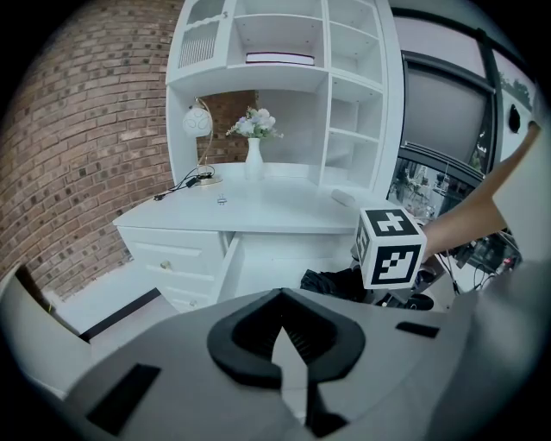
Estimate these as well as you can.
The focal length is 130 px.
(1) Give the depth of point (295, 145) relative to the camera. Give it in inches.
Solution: 37 inches from the camera.
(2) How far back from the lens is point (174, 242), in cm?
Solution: That's 27 centimetres.
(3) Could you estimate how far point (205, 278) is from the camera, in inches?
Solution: Point (205, 278) sits about 13 inches away.
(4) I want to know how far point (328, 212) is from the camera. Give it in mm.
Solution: I'd estimate 316 millimetres.
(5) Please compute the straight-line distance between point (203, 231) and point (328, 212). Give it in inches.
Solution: Close to 12 inches.
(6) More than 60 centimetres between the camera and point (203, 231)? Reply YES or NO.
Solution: NO.
